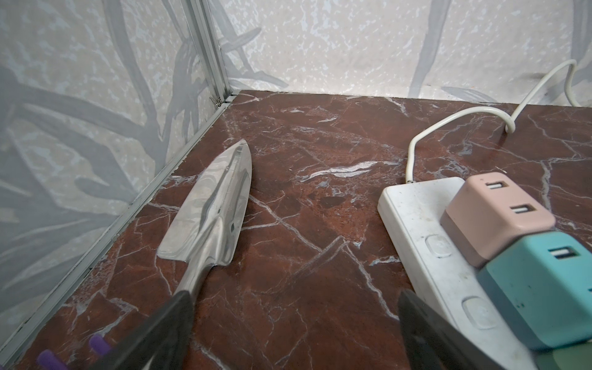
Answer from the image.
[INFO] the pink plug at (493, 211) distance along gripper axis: 3.7 cm
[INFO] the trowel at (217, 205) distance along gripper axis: 11.2 cm
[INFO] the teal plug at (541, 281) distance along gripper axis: 0.6 cm
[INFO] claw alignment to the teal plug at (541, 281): right by 11.7 cm and up by 0.5 cm
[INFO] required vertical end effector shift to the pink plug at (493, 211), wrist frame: up by 2.1 cm
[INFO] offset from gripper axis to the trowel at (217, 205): left by 7.6 cm and down by 2.3 cm
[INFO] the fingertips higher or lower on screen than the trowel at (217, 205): lower
